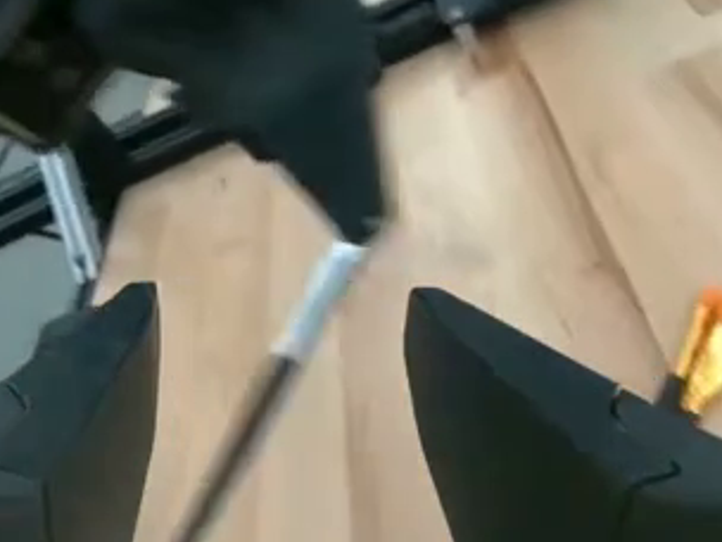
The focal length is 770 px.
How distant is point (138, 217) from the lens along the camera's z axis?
1.946ft

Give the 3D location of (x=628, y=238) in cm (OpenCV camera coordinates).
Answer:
(12.0, -1.5, 37.8)

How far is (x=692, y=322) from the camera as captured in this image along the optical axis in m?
0.33

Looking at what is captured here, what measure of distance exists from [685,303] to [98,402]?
1.032 ft

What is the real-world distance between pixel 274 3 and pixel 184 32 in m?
0.02

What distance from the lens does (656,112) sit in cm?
42.6

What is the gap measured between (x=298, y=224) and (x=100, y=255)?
0.18 meters

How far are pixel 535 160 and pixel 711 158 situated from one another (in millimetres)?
85

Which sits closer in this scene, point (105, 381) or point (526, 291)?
point (105, 381)

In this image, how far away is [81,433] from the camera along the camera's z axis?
0.212 feet

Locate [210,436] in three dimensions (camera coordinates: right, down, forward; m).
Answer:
(-0.080, 0.087, 0.401)

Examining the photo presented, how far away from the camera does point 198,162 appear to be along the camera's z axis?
1.993 ft

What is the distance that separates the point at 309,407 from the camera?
15.23 inches

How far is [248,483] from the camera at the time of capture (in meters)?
0.37

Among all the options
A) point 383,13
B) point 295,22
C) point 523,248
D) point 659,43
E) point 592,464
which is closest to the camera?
point 592,464

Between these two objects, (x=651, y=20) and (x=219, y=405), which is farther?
(x=651, y=20)

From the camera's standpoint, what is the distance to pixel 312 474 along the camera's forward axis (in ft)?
1.18

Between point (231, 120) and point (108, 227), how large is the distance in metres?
0.47

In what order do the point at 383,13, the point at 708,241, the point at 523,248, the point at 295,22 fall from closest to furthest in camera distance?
the point at 295,22
the point at 708,241
the point at 523,248
the point at 383,13

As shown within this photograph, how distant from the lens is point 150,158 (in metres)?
0.62

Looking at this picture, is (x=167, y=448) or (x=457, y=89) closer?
(x=167, y=448)

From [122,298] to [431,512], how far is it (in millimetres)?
252

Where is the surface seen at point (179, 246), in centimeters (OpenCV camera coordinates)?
(-13.1, -1.8, 53.7)
